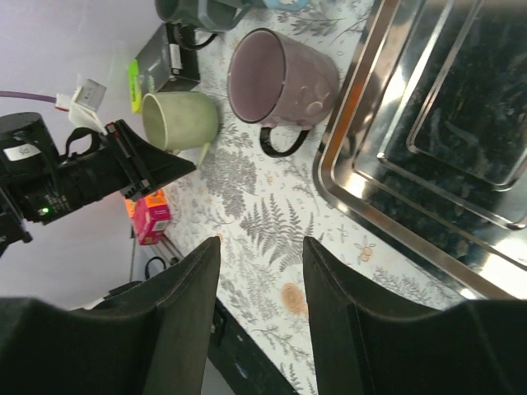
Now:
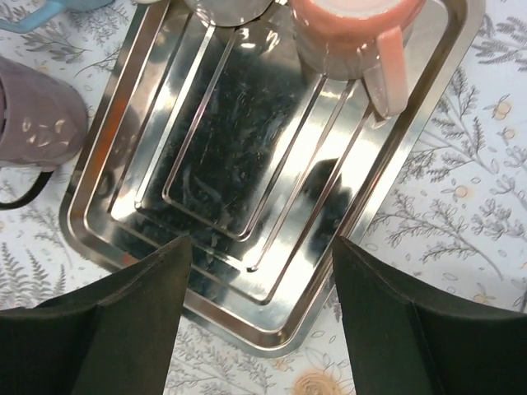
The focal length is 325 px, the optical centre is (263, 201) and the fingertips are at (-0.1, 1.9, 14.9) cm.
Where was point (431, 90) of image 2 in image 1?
out of view
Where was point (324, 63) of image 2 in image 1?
out of view
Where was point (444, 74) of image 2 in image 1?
out of view
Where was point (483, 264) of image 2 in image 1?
out of view
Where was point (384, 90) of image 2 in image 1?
out of view
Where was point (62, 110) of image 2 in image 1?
[320, 74]
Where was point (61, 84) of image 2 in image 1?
[320, 53]
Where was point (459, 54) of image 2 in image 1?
out of view
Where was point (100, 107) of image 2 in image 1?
[349, 68]
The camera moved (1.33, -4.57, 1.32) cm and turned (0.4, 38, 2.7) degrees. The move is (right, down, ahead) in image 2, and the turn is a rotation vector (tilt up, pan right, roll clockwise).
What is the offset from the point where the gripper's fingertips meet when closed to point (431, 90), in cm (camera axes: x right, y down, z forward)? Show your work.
Same point in image 1: out of view, so can't triangulate
Depth ≈ 24.4 cm
Right of the camera ≈ 12.8 cm
Down from the camera ≈ -8.4 cm
Offset = (right, down, depth) - fingertips = (12.8, -8.4, 24.4) - (-0.1, 1.9, 14.9) = (12.9, -10.3, 9.5) cm
Is that point where the fingertips would close? no
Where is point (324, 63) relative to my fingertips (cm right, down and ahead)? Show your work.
Same point in image 1: out of view, so can't triangulate
Depth ≈ 23.5 cm
Right of the camera = (x - centre x) · depth / focal length = (324 - 263) · 23.5 / 325 = 4.4 cm
Down from the camera = (y - centre y) · depth / focal length = (63 - 201) · 23.5 / 325 = -10.0 cm
Offset = (right, down, depth) - fingertips = (4.4, -10.0, 23.5) - (-0.1, 1.9, 14.9) = (4.5, -11.9, 8.6) cm
Is that point where the fingertips would close? no
